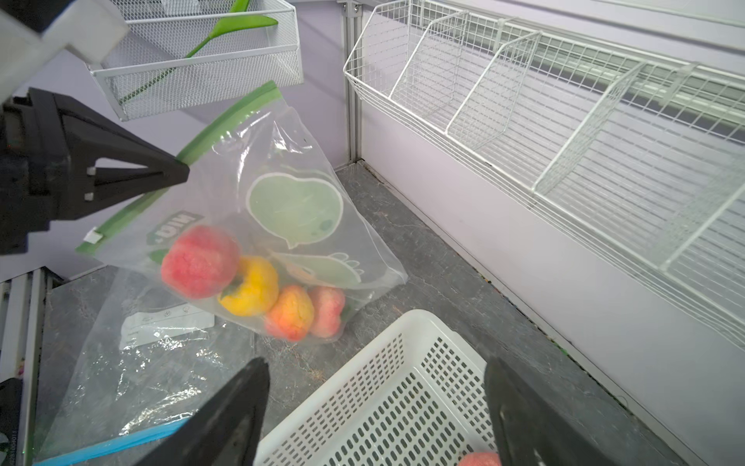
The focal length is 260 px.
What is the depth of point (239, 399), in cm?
7.9
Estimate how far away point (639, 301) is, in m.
0.36
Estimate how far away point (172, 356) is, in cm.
42.2
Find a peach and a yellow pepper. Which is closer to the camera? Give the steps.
Peach: pixel (199, 262), depth ~ 25.4 cm
Yellow pepper: pixel (251, 286), depth ~ 29.8 cm
Compare the depths: 25.4 < 29.8
Closer to the camera: peach
